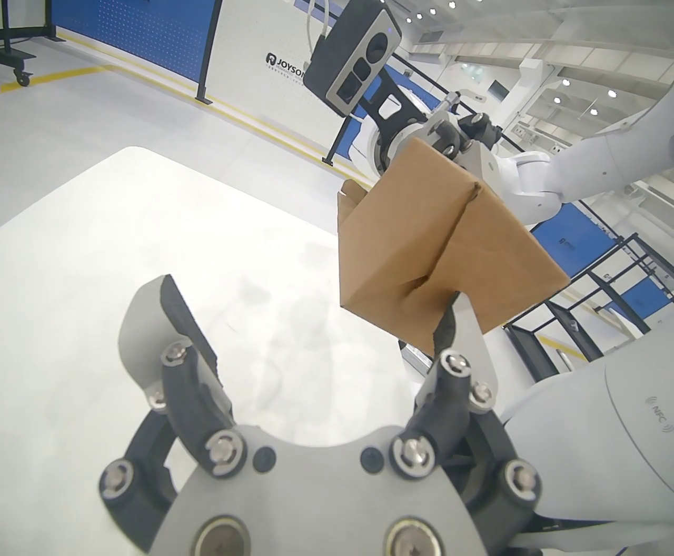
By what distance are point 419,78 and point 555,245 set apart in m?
2.755

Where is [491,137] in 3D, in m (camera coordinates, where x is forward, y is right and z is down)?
(0.161, 0.112, -0.097)

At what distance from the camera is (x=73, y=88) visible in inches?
63.63

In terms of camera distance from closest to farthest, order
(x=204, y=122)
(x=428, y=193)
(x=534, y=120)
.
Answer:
(x=428, y=193), (x=204, y=122), (x=534, y=120)

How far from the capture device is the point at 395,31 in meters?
0.157

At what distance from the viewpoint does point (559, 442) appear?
1.022ft

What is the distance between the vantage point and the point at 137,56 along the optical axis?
2186 millimetres

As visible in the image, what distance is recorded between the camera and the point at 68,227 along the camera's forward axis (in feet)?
1.004

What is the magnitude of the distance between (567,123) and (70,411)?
643.5 centimetres

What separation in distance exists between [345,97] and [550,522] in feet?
1.946

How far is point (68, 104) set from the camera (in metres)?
1.472

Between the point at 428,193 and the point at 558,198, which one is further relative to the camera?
the point at 558,198

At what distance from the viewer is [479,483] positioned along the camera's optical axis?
0.217 feet

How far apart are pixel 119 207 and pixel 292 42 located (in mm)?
2689

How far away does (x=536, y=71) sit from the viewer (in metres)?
3.578

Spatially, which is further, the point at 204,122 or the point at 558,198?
the point at 204,122

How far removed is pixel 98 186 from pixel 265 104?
2.704m

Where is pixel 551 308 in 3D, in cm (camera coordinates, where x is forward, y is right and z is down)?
(181.5, 172.8, 19.6)

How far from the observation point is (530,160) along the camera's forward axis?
380 millimetres

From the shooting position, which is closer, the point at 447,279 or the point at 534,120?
the point at 447,279

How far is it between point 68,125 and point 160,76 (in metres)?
1.477

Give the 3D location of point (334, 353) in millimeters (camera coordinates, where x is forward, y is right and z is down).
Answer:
(388, 19, 109)

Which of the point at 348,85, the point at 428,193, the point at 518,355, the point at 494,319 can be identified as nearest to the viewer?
the point at 428,193
